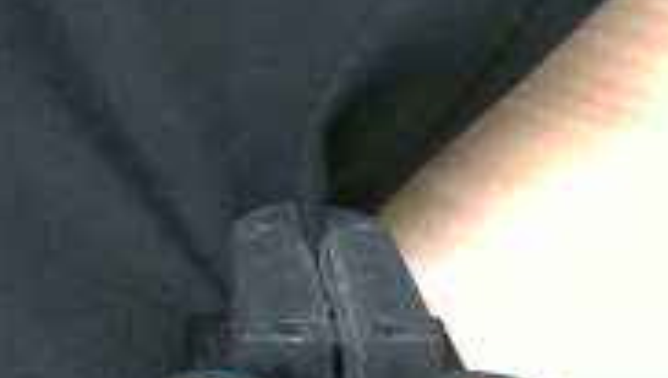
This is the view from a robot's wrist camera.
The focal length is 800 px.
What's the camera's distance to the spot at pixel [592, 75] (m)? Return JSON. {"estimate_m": 0.165}
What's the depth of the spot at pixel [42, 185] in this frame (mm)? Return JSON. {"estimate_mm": 149}
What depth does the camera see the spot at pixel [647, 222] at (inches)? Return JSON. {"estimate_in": 6.0}
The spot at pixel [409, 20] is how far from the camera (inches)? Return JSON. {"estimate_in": 4.8}
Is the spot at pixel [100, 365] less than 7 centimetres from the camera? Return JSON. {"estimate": false}
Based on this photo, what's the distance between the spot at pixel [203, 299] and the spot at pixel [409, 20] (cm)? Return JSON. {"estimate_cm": 5.4}
